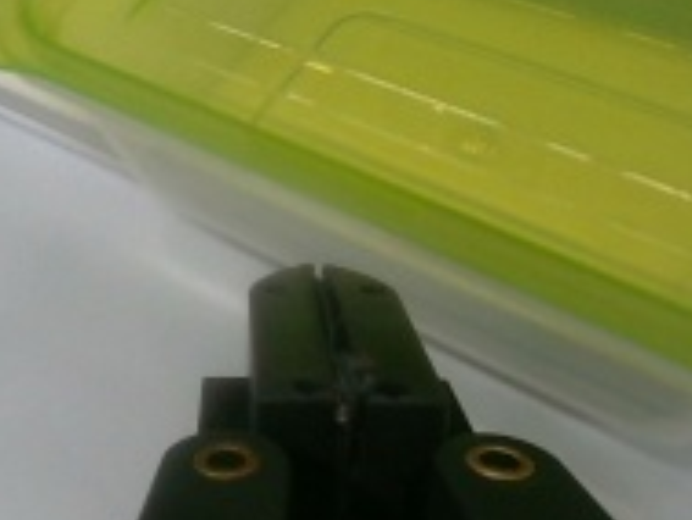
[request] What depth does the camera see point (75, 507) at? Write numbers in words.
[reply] fifteen centimetres
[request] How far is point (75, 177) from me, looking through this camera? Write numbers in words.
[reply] nineteen centimetres
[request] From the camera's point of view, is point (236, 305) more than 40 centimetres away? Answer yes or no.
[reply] no
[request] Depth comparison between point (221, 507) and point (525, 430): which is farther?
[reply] point (525, 430)
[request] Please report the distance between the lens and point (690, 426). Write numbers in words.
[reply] fifteen centimetres
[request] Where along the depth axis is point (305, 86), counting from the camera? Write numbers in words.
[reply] nineteen centimetres
